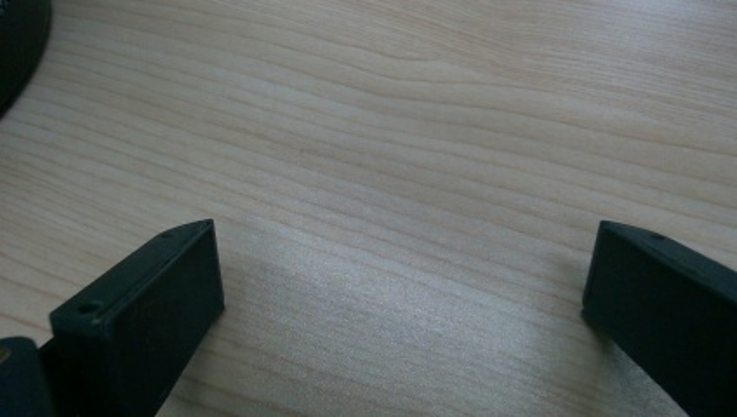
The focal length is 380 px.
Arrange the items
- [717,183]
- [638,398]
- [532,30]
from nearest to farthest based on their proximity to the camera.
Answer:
[638,398]
[717,183]
[532,30]

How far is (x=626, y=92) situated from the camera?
13.2 centimetres

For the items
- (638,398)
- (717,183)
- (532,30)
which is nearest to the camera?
(638,398)

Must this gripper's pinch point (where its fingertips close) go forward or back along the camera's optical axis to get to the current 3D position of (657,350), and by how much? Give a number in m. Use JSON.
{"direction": "back", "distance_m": 0.045}

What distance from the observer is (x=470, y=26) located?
0.478ft

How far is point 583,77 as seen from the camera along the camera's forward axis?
0.442ft

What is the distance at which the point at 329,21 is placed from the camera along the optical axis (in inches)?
5.80

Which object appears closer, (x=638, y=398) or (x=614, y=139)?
(x=638, y=398)

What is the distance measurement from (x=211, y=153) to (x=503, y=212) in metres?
0.09

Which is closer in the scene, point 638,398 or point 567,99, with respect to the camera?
point 638,398

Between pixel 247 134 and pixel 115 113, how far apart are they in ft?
0.16

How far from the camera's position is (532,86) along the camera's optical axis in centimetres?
13.3

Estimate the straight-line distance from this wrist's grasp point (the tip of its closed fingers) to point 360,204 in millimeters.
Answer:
14

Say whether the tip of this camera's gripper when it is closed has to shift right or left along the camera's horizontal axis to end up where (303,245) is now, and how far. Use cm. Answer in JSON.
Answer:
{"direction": "left", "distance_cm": 2.7}

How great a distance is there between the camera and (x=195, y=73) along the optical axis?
13.7 cm

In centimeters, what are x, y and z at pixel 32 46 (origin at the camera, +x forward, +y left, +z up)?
(13.6, 12.1, 5.9)

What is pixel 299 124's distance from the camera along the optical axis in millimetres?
127

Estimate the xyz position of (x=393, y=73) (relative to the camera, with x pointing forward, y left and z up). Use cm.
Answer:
(13.6, -0.9, 4.8)

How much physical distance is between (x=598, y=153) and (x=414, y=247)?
2.71 inches

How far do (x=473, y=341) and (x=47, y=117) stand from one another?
0.16 meters

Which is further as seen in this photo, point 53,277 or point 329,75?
point 329,75

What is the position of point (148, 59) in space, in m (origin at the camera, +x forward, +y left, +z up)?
(0.140, 0.082, 0.055)

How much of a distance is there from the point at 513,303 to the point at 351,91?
86mm

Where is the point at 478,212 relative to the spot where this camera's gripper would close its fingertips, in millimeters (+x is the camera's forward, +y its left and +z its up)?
(1, -24, 5)

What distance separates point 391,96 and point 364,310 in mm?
74

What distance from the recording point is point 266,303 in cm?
10.2

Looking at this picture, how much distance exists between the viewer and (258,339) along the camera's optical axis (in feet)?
0.32
